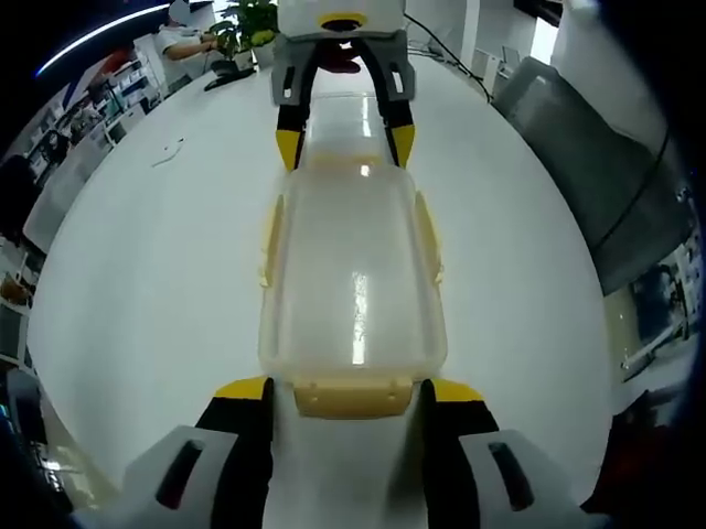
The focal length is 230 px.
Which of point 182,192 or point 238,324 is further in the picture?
point 182,192

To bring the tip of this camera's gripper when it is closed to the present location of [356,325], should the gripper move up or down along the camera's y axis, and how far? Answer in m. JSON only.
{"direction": "up", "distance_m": 0.021}

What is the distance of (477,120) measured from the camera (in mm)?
268

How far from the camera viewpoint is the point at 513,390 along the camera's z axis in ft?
0.373

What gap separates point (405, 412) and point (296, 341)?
0.249ft

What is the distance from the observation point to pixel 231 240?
17.2cm

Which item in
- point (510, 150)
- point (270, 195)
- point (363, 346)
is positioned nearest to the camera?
point (363, 346)

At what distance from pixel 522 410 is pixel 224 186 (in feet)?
1.062

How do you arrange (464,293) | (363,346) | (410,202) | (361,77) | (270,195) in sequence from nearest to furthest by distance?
1. (363,346)
2. (464,293)
3. (410,202)
4. (270,195)
5. (361,77)

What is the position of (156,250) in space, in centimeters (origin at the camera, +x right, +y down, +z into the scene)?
(-19.4, -2.3, 17.3)

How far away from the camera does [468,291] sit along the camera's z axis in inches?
5.80

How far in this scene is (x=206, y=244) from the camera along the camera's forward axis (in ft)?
0.564

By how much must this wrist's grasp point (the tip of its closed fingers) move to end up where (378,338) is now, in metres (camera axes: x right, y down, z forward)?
(0.019, -0.014, 0.002)

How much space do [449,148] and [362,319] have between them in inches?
8.73

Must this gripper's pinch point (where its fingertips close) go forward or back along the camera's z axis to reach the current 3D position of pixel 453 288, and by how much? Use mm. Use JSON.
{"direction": "forward", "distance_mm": 24}

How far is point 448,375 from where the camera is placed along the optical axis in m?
0.123

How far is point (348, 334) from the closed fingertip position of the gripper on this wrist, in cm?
1.7

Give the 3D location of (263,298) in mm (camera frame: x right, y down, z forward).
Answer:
(-58, 16, 147)

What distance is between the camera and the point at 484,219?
6.89 inches

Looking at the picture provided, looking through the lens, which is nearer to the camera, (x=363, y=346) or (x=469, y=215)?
(x=363, y=346)

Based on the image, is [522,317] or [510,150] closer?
[522,317]

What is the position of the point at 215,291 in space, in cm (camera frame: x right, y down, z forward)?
(-9.9, 1.3, 15.2)

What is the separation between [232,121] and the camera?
0.282 meters

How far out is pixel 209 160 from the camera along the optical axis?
0.763 feet

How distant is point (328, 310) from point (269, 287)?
40 millimetres

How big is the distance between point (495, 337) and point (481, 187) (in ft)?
0.479

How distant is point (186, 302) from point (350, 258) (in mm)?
131
